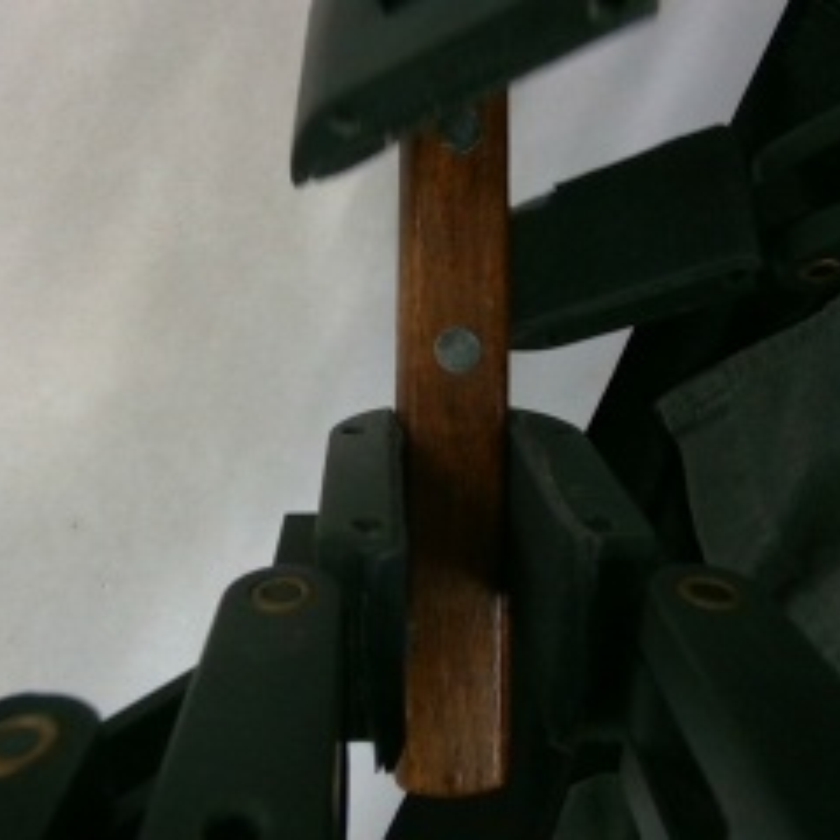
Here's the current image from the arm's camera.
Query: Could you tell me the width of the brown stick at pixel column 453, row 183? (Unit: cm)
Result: 1.1 centimetres
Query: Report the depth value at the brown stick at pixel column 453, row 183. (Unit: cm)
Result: 8.6 centimetres
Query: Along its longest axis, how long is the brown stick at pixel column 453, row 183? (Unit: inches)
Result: 3.0 inches
